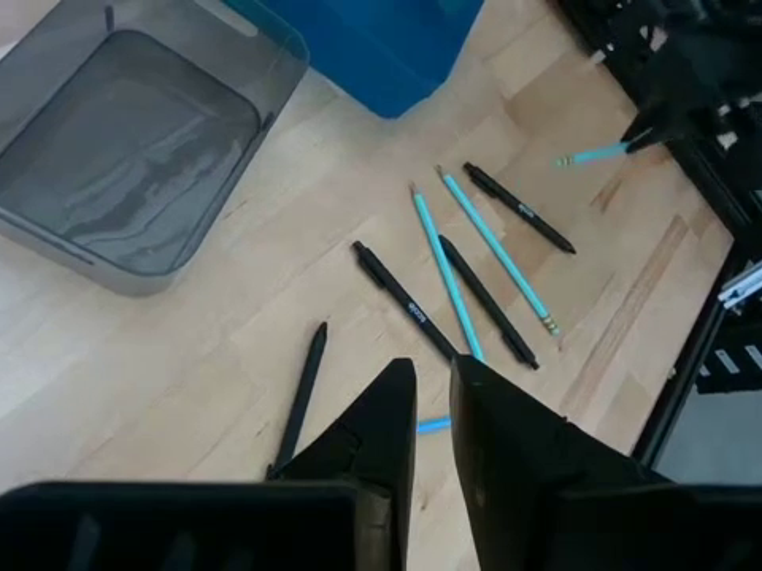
[request] Is the black pen at x=486, y=183 left or right of the robot hand?
[reply] Right
[request] From fingertips to the light blue pencil at x=532, y=298, what's the distance? In centimetres, please.
[reply] 39 cm
[request] Which way is the grey bin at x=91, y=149 from the hand, and how far along each of the hand's axes? In centimetres, please.
[reply] Left 20 cm; up 3 cm; forward 25 cm
[request] Would the gripper still be short of the black pen at x=486, y=183 after advancing 100 cm in the direction it points? Answer yes or no.
[reply] No
